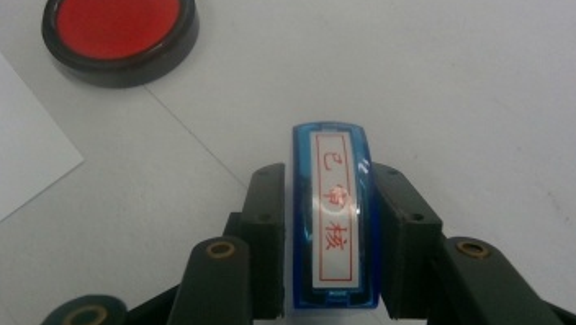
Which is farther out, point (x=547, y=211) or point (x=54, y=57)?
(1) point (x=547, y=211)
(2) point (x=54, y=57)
2
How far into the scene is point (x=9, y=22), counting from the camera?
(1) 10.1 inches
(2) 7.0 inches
2
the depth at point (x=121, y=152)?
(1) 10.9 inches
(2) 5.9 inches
2
